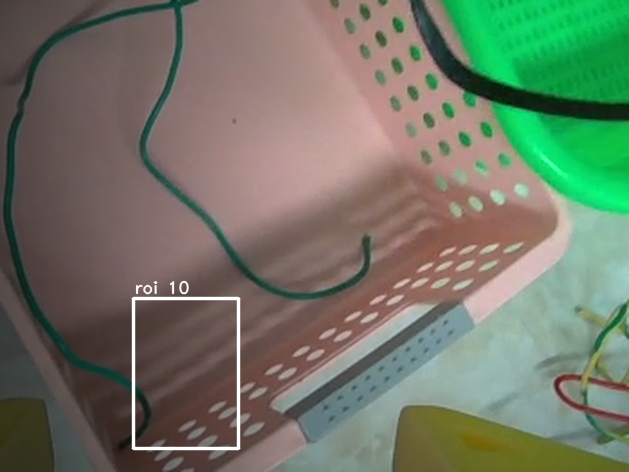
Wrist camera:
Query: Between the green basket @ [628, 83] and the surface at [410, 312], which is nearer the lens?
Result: I'd say the surface at [410, 312].
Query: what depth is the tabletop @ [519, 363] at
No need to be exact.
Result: Its depth is about 385 mm.
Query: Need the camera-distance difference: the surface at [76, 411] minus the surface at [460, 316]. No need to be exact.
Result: Roughly -56 mm.
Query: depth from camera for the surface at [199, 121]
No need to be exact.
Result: The depth is 334 mm.
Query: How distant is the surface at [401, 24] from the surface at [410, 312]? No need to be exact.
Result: They're about 130 mm apart.
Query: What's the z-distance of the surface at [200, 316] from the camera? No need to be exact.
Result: That's 323 mm.
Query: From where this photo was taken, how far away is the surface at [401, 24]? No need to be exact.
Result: Looks like 326 mm.
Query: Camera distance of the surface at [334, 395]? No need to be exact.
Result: That's 256 mm.
